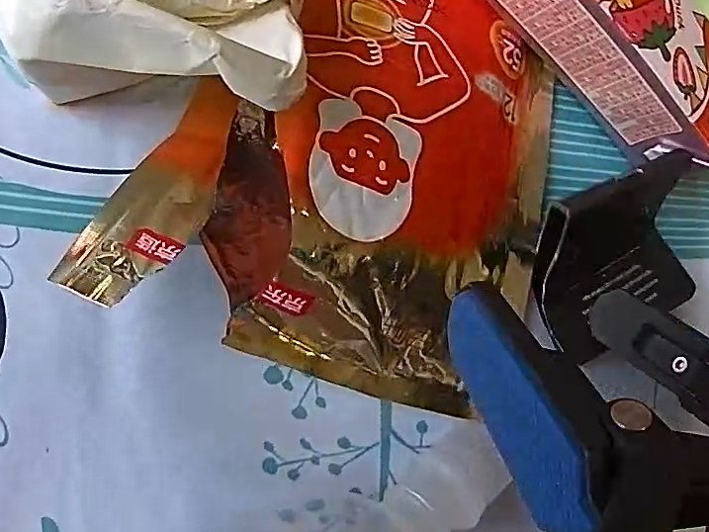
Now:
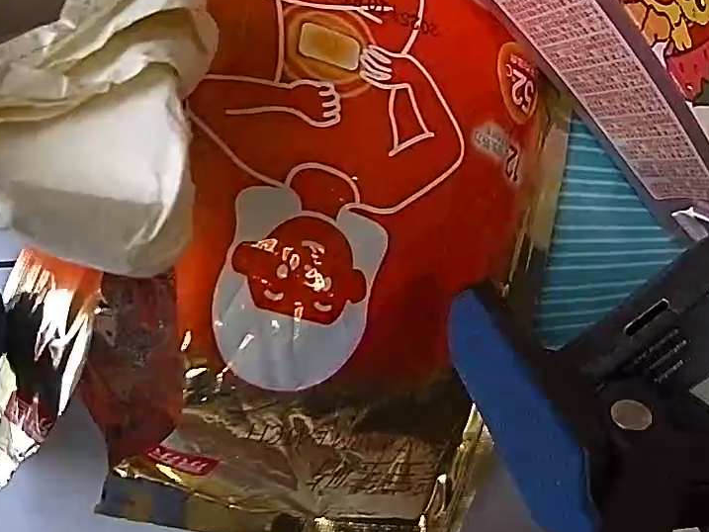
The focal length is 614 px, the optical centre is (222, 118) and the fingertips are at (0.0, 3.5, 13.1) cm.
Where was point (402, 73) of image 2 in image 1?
[423, 35]
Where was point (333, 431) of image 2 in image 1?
[384, 287]
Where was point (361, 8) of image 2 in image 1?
out of view
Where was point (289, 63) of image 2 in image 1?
[345, 26]
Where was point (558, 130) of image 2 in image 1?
[543, 92]
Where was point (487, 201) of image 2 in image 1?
[491, 123]
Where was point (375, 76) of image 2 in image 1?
[404, 36]
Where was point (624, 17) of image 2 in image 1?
out of view
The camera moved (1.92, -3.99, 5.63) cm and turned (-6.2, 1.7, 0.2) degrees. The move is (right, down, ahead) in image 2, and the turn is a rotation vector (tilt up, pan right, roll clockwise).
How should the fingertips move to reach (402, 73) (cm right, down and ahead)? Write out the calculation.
In image 1: (423, 35)
Lens distortion: small
Without the rotation = (423, 35) rotated by (6.2, -1.7, -0.2) degrees = (407, -34)
Parallax in y = -34 - 73 = -107 px
Pixels from centre = -34 - 118 = -152 px
Depth = (focal length · move down - pixels from centre · move ahead) / parallax = (614 · (-3.99) - (-152) · 5.63) / (-107) = (-2449.86 - (-855.76)) / (-107) = -1594.1 / (-107) = 14.9 cm
Right of the camera = (x - centre x) · depth / focal length = (402 - 222) · 14.9 / 614 = 4.4 cm
Down from the camera = (y - centre y) · depth / focal length = (73 - 118) · 14.9 / 614 = -1.1 cm
Offset = (right, down, depth) - fingertips = (4.4, -1.1, 14.9) - (0.0, 3.5, 13.1) = (4.4, -4.6, 1.8) cm
Would the fingertips close on that exact spot? no
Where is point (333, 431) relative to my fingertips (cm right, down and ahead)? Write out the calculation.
In image 1: (384, 287)
Lens distortion: too large to triangulate
Depth ≈ 12.4 cm
Right of the camera ≈ 2.5 cm
Down from the camera ≈ 7.1 cm
Offset = (right, down, depth) - fingertips = (2.5, 7.1, 12.4) - (0.0, 3.5, 13.1) = (2.5, 3.6, -0.7) cm
Would the fingertips close on that exact spot? no
